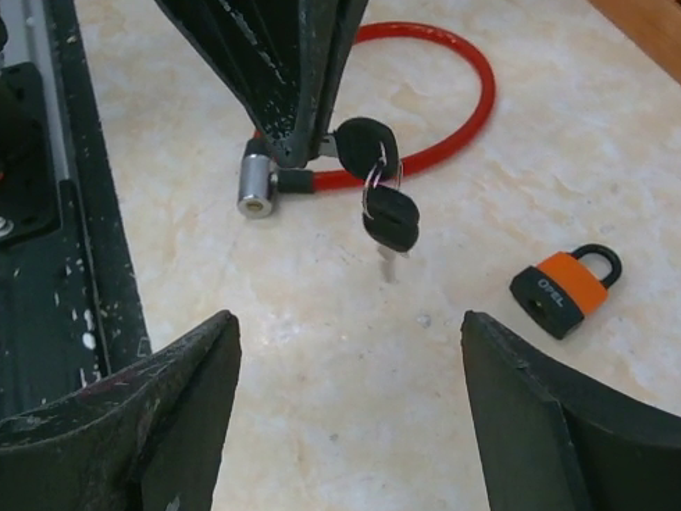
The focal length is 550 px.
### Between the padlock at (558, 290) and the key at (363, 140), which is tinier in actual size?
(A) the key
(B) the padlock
A

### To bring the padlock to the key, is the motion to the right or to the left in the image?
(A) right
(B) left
B

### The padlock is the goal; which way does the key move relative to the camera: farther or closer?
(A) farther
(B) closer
A

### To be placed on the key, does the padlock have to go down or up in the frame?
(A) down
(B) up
B

